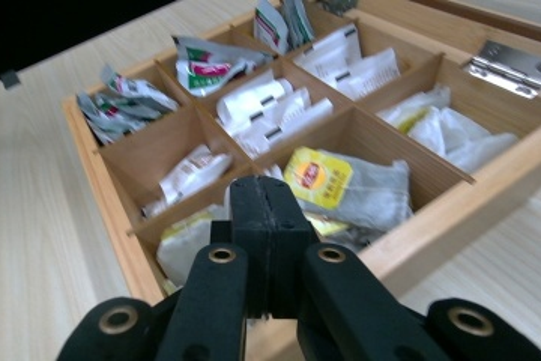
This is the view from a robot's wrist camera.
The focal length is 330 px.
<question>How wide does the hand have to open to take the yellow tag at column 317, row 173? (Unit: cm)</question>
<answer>I'd say 3.2 centimeters.</answer>
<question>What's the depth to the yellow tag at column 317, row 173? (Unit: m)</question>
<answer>0.173 meters.</answer>
